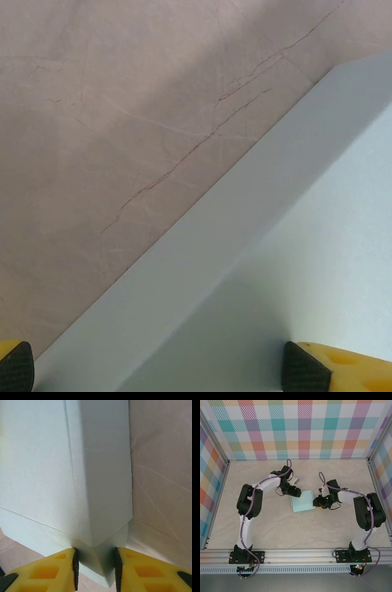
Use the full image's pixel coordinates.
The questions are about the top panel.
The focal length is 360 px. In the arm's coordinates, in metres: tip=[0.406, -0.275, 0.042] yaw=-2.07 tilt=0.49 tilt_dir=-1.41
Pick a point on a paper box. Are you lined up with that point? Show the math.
Paper box: at (344, 230)
Where the gripper would land: (157, 359)
Offset right in the image ≈ 0.044 m
Offset up in the image ≈ 0.033 m
Image right, in the arm's axes = (cos(yaw), sin(yaw)) = (cos(-2.07), sin(-2.07)) = (-0.479, -0.878)
Image up, in the arm's axes = (-sin(yaw), cos(yaw)) = (0.878, -0.479)
Move = offset right × image right + offset up × image up = 0.044 × (-0.479, -0.878) + 0.033 × (0.878, -0.479) = (0.008, -0.054) m
New position = tip + move = (0.406, -0.275) + (0.008, -0.054) = (0.414, -0.329) m
Distance to move = √(0.008² + (-0.054)²) = 0.055 m
Lined up (within 0.02 m)? 0.055 ≥ 0.02, so no
